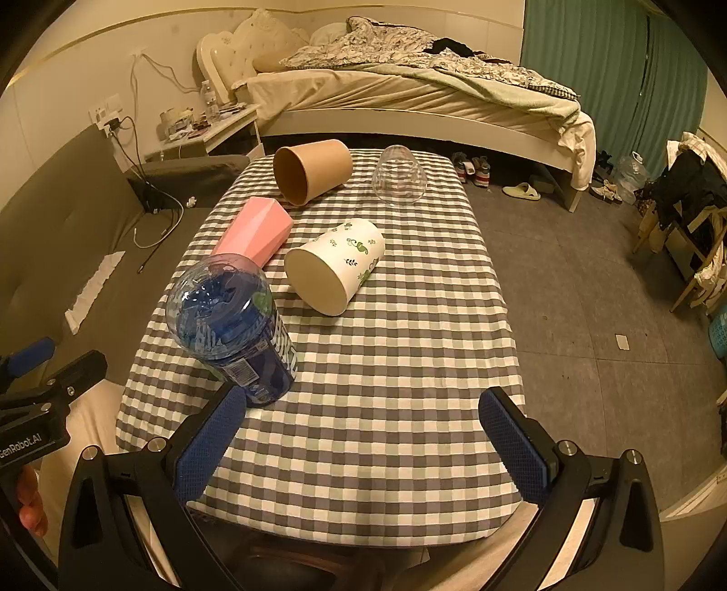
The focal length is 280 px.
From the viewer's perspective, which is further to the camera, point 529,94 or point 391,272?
point 529,94

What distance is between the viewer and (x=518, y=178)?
1.400 m

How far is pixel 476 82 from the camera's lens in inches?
35.24

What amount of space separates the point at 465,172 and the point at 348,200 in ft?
4.070

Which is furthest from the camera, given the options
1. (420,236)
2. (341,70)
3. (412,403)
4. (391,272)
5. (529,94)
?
(341,70)

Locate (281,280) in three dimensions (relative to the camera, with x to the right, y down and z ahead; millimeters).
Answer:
(-87, -27, 291)

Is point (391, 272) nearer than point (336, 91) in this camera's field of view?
Yes

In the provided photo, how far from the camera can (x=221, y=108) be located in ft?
3.252

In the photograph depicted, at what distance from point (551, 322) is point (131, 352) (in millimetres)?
1262

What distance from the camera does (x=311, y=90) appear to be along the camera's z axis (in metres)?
1.070

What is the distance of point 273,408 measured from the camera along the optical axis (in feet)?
0.689

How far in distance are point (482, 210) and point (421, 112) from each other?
1.852 feet

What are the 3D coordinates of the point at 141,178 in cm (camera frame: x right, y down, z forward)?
(-79.0, -45.1, 69.1)

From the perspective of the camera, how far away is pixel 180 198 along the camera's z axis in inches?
29.89

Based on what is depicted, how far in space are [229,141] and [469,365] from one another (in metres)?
1.401

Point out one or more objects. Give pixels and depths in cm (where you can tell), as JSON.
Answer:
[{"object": "clear cup", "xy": [400, 174]}, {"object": "checked table", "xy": [400, 346], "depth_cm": 24.3}, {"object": "pink faceted cup", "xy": [252, 232], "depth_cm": 26.3}, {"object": "bed", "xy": [408, 91], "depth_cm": 101.5}, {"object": "white leaf-print cup", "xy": [336, 272], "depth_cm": 21.5}, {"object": "brown paper cup", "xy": [314, 170], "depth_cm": 32.1}]

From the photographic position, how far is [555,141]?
0.990 metres

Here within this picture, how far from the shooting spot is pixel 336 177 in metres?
0.360
